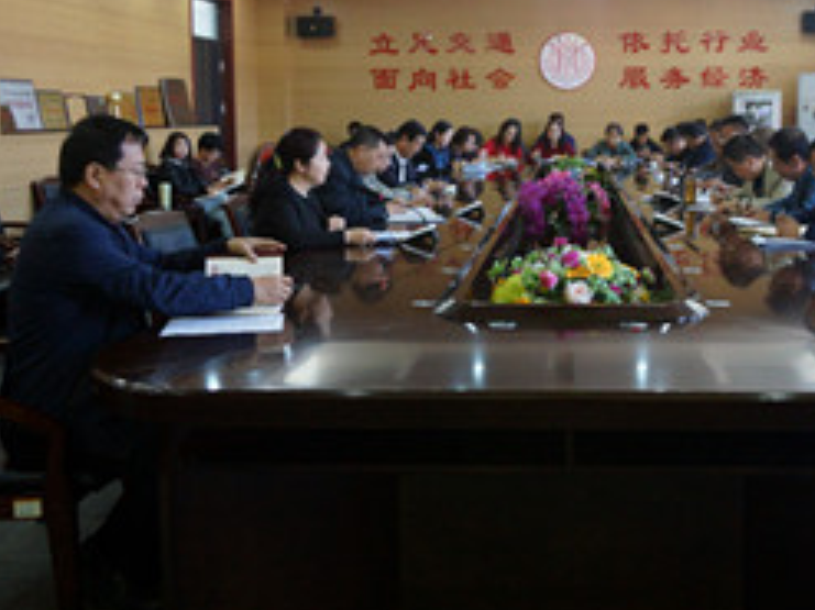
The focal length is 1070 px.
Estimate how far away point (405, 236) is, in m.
4.953
